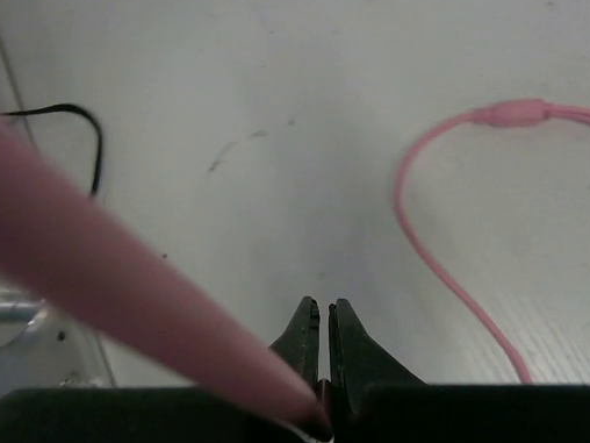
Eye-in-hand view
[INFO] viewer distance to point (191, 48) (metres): 0.30
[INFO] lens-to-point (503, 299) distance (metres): 0.22
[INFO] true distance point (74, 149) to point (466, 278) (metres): 0.26
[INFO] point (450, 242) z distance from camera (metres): 0.23
